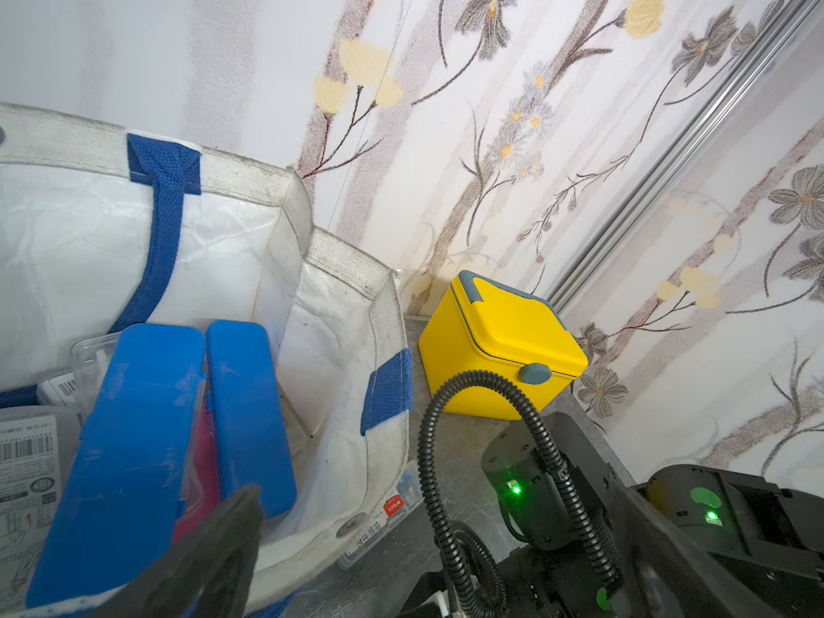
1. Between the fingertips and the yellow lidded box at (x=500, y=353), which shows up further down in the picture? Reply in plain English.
The fingertips are further down in the picture.
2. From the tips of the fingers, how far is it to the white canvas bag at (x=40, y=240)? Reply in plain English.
Straight-line range from the fingertips to the white canvas bag at (x=40, y=240): 28.6cm.
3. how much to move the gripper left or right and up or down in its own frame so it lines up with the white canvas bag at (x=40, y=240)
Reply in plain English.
The in-plane displacement from the gripper axis to the white canvas bag at (x=40, y=240) amounts to 24.5cm to the left and 2.5cm up.
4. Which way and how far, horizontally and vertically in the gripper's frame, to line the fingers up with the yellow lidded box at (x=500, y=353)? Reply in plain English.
Aligning the claw with the yellow lidded box at (x=500, y=353) in the gripper frame takes 8.3cm to the right and 16.2cm down.
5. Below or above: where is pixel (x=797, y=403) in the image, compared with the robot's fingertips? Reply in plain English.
Pixel (x=797, y=403) appears above the robot's fingertips in the image.
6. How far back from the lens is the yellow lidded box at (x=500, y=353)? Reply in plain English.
The yellow lidded box at (x=500, y=353) is at a depth of 44.1cm.
